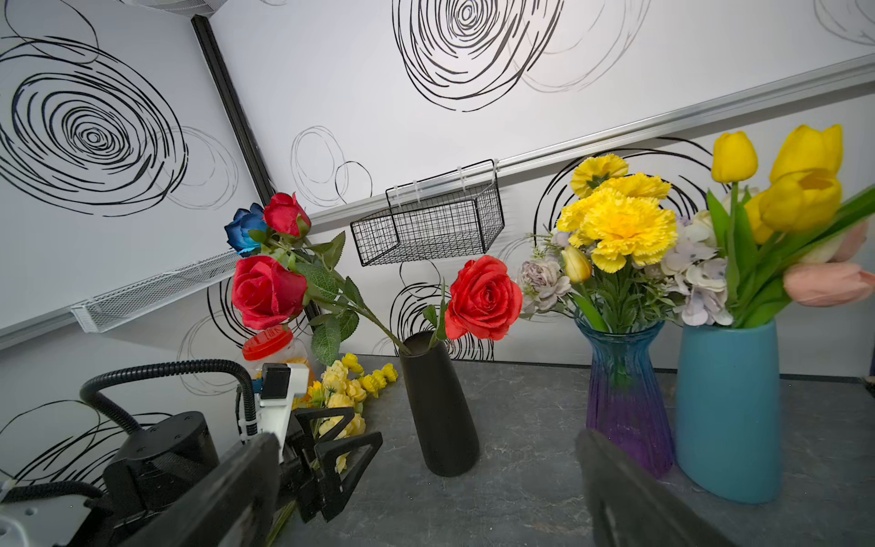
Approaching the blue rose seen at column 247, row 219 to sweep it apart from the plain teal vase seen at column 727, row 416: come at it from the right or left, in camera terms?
right
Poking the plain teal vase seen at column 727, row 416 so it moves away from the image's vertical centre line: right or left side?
left
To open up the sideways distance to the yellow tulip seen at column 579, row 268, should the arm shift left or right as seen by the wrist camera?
left
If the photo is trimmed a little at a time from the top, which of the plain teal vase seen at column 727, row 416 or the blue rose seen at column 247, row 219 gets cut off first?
the blue rose
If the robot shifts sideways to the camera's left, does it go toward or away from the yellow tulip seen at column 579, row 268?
away from
